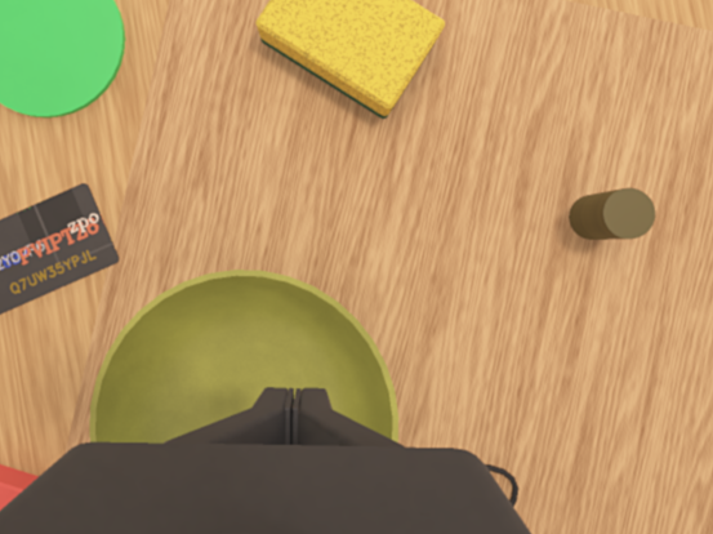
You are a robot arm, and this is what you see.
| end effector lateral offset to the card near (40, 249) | left: 16.5 cm |
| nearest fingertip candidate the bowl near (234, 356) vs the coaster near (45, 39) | the bowl |
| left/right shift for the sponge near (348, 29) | right: 2.4 cm |
